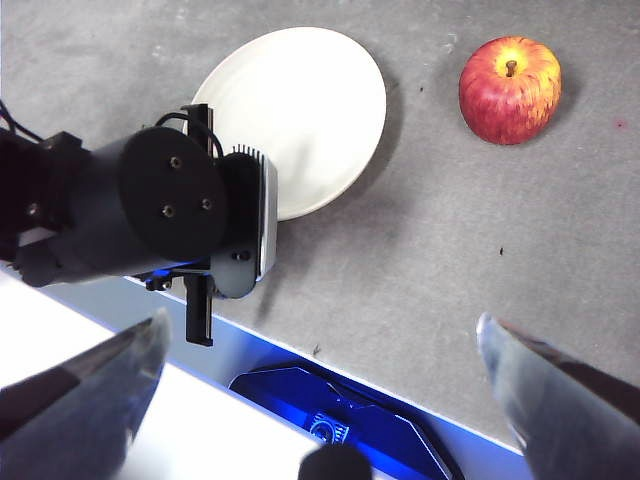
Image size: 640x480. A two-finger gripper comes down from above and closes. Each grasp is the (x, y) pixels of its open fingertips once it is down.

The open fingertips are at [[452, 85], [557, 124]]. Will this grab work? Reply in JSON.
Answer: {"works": true}

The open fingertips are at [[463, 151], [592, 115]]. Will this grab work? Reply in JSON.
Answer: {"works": false, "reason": "slips"}

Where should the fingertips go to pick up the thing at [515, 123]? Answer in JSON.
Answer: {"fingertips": [[445, 96], [575, 95]]}

